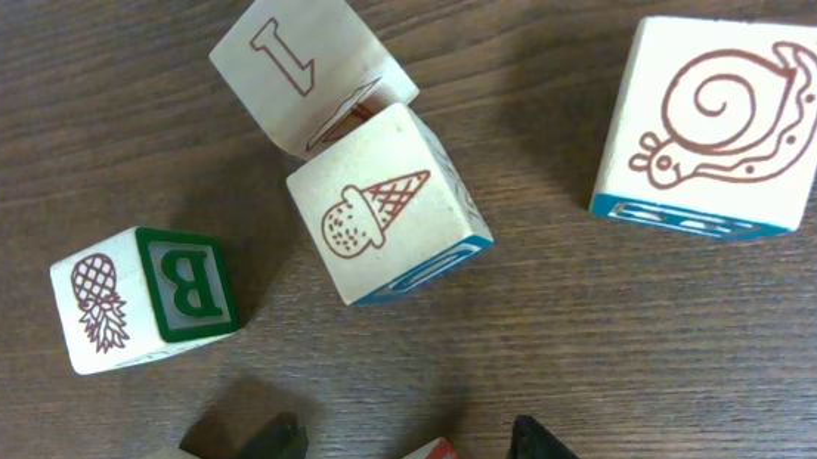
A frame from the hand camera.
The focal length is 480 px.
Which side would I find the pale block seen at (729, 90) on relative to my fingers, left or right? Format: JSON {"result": "right"}
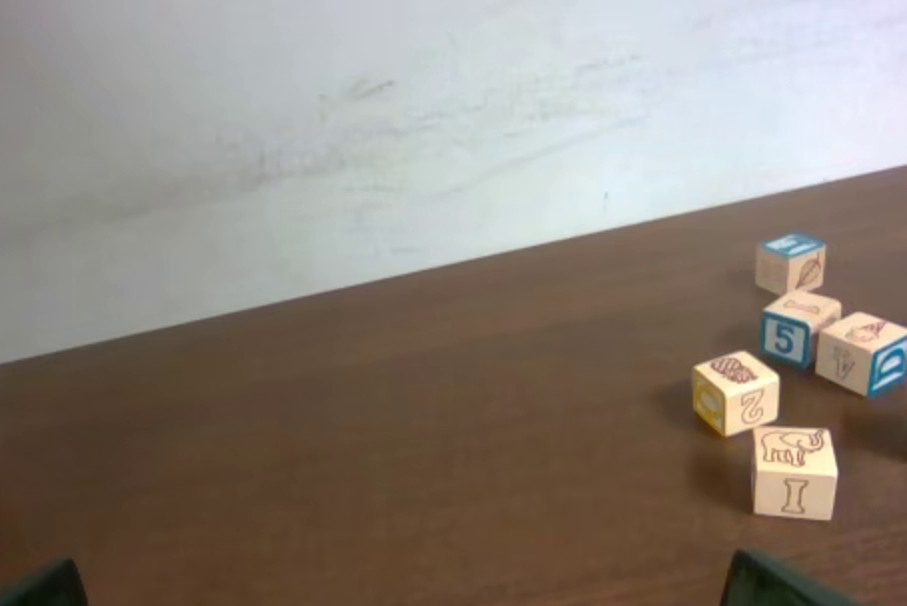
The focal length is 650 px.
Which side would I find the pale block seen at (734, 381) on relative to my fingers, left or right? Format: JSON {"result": "right"}
